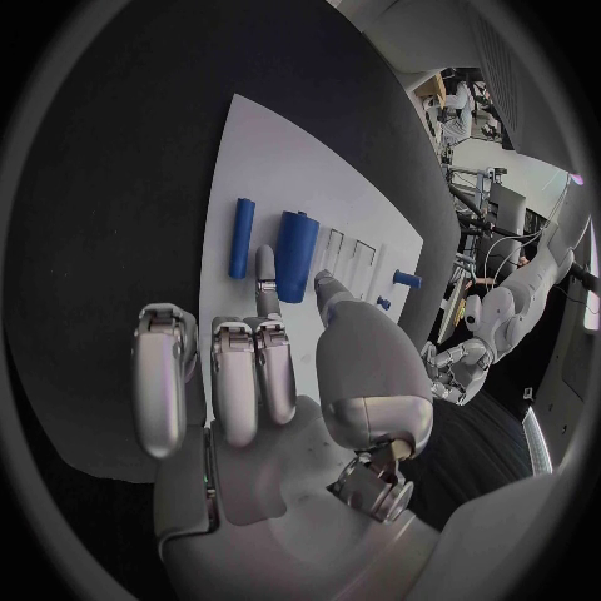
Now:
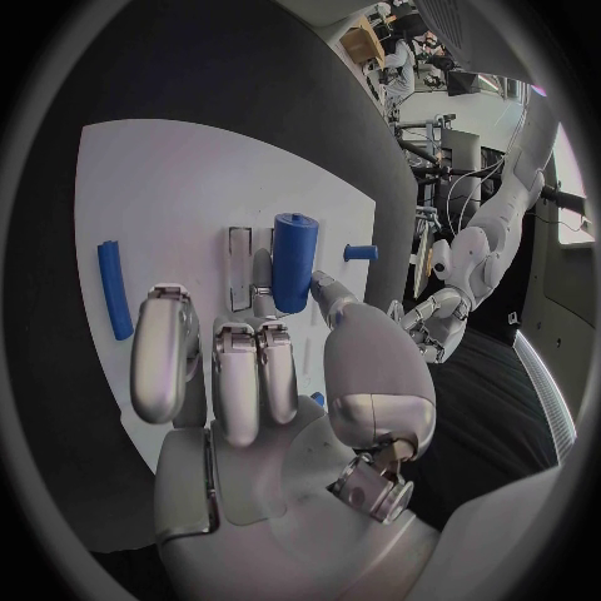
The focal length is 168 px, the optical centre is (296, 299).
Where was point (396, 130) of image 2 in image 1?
[448, 173]
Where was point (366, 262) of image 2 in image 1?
[407, 288]
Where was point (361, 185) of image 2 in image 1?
[414, 223]
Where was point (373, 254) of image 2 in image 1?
[416, 284]
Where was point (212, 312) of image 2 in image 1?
hidden
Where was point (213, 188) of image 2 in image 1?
[320, 193]
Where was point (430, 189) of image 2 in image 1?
[471, 240]
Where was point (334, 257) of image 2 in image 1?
[386, 278]
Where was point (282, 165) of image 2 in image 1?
[366, 193]
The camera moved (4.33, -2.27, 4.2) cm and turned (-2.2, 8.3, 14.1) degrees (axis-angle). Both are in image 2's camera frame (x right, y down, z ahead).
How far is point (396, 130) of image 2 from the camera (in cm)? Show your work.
In image 1: (448, 173)
Lens distortion: too large to triangulate
Depth ~ 93.8 cm
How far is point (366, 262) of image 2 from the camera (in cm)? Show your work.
In image 1: (407, 288)
Lens distortion: too large to triangulate
Depth ~ 29.4 cm
